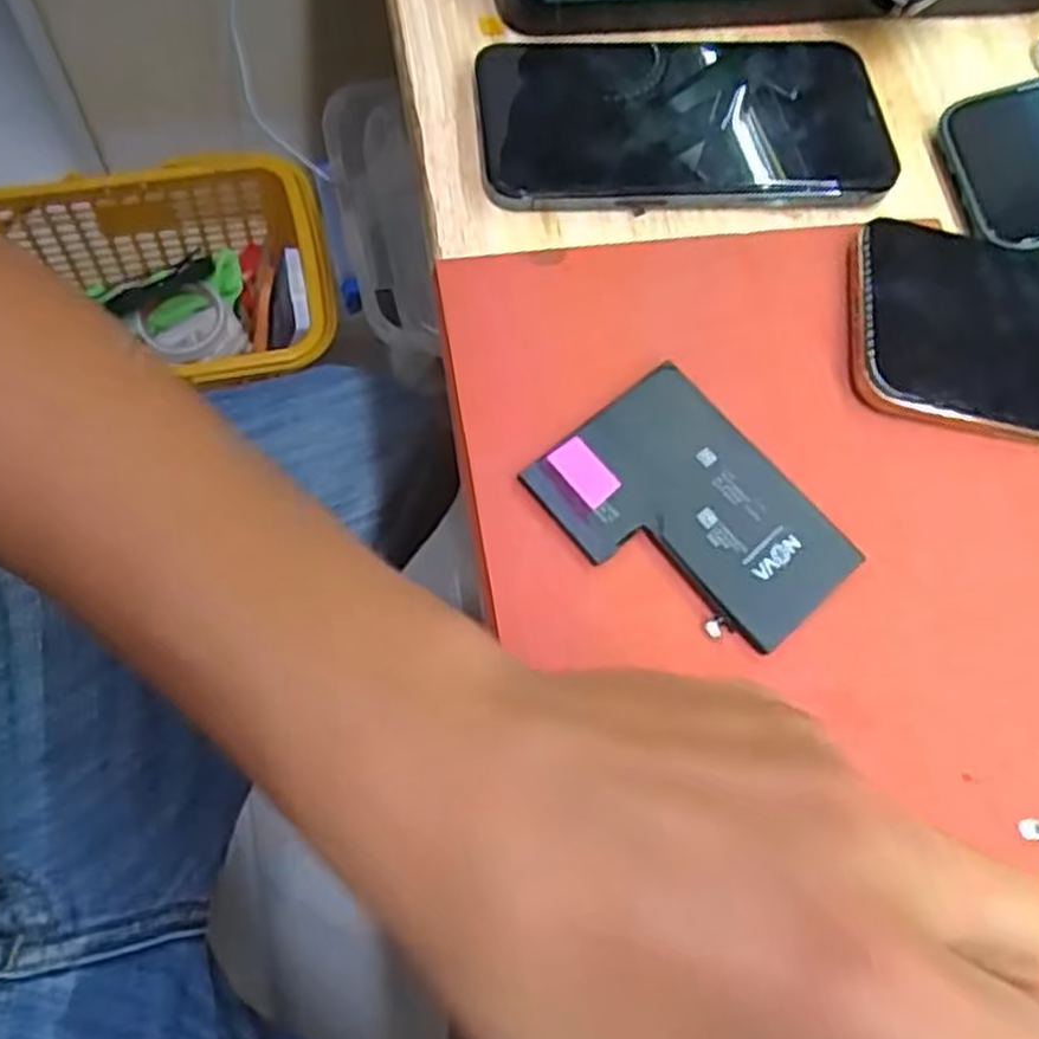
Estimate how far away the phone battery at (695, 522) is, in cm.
27.9
